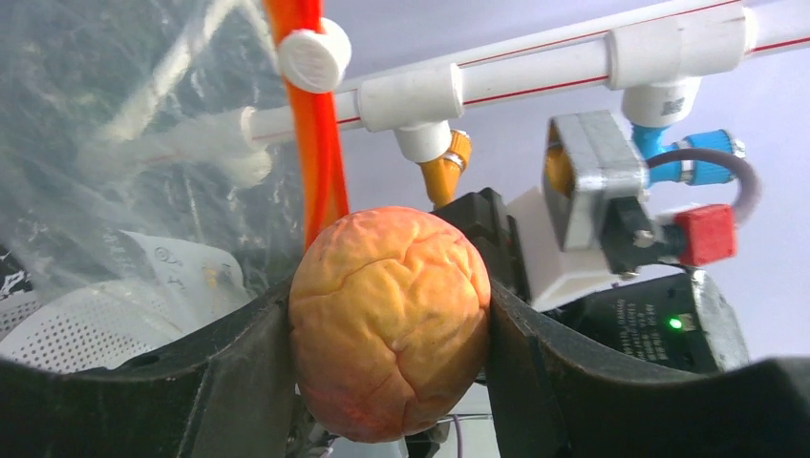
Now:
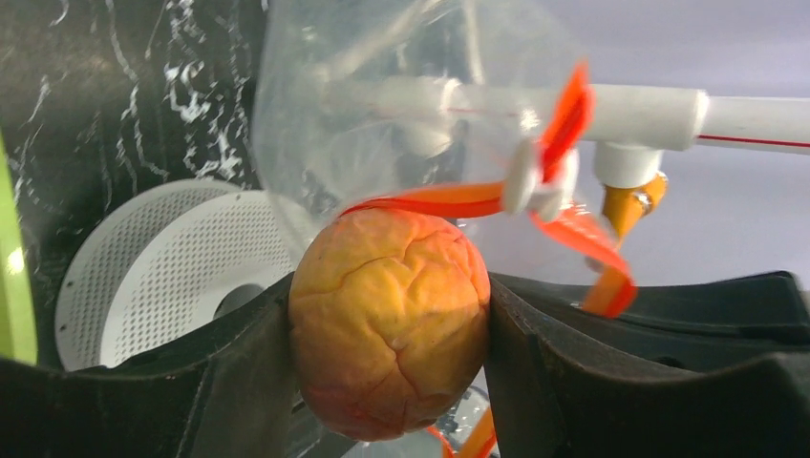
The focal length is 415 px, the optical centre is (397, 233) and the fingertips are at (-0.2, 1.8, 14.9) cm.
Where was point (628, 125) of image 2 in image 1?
[408, 110]
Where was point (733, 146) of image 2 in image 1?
[489, 104]
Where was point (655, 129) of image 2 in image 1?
[430, 107]
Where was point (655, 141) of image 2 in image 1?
[436, 116]
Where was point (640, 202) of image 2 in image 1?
[453, 163]
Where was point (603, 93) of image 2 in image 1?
[378, 88]
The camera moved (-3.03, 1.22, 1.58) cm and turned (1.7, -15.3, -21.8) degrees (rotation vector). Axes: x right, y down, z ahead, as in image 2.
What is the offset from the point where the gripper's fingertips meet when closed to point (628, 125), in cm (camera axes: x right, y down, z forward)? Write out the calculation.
Match in image 1: (408, 110)
Lens distortion: small
Corrected for the turn = (408, 110) rotated by (-1.7, 15.3, 21.8) degrees = (565, 151)
Parallax in x = 565 - 628 = -63 px
Pixels from centre = 565 - 397 = 168 px
Depth = (focal length * move right - pixels from centre * move ahead) / parallax = (415 * (-3.03) - 168 * 1.58) / (-63) = (-1257.45 - 265.44) / (-63) = -1522.89 / (-63) = 24.2 cm
Right of the camera ~ 13.7 cm
Down from the camera ~ -6.3 cm
Offset = (right, down, depth) - fingertips = (13.7, -6.3, 24.2) - (-0.2, 1.8, 14.9) = (13.9, -8.1, 9.3) cm
Between the fingers? no
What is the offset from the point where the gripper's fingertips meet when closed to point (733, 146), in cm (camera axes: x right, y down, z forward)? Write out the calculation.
Match in image 1: (489, 104)
Lens distortion: small
Corrected for the turn = (489, 104) rotated by (-1.7, 15.3, 21.8) degrees = (658, 173)
Parallax in x = 658 - 733 = -75 px
Pixels from centre = 658 - 397 = 261 px
Depth = (focal length * move right - pixels from centre * move ahead) / parallax = (415 * (-3.03) - 261 * 1.58) / (-75) = (-1257.45 - 412.38) / (-75) = -1669.83 / (-75) = 22.3 cm
Right of the camera ~ 18.4 cm
Down from the camera ~ -4.7 cm
Offset = (right, down, depth) - fingertips = (18.4, -4.7, 22.3) - (-0.2, 1.8, 14.9) = (18.6, -6.5, 7.4) cm
Between the fingers? no
